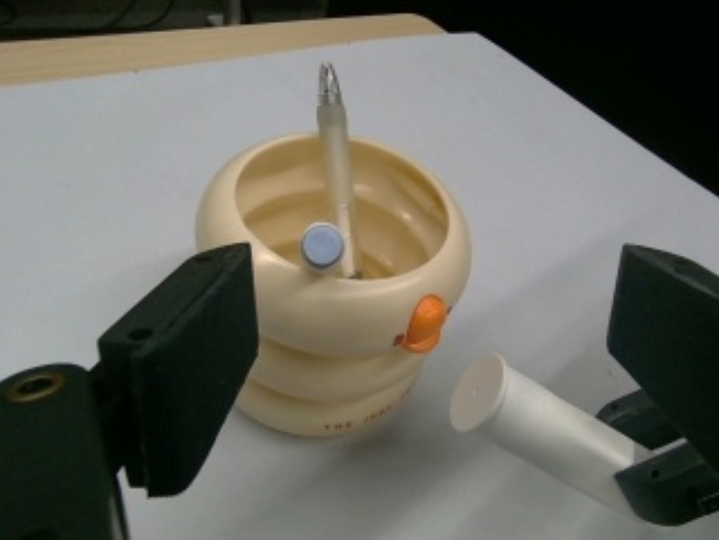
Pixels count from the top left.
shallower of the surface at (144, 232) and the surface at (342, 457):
The surface at (342, 457).
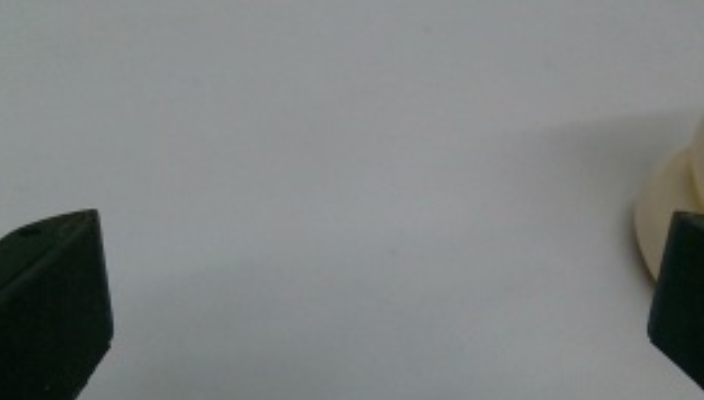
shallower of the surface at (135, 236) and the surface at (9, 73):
The surface at (135, 236).
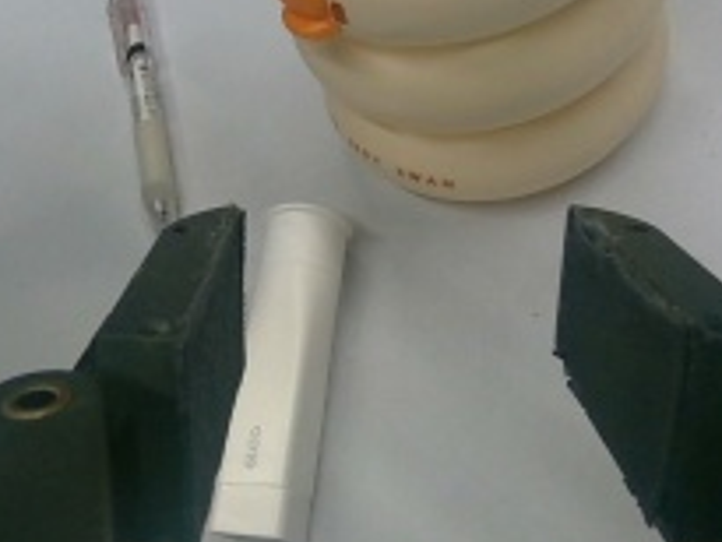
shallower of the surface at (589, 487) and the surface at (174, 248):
The surface at (174, 248).
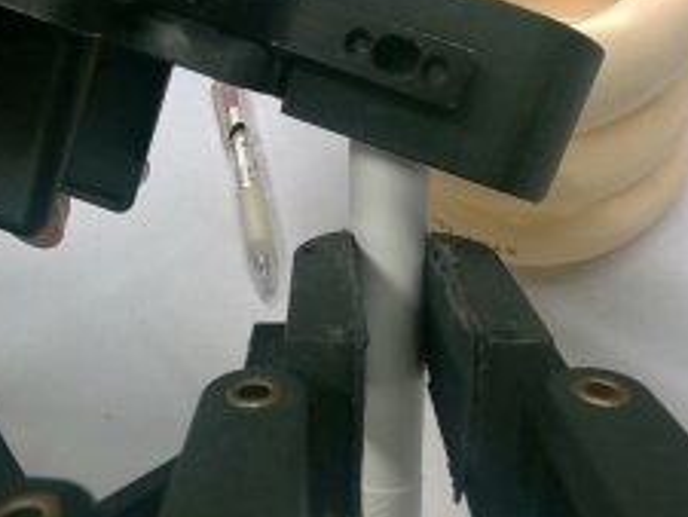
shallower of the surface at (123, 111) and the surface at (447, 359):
The surface at (447, 359).
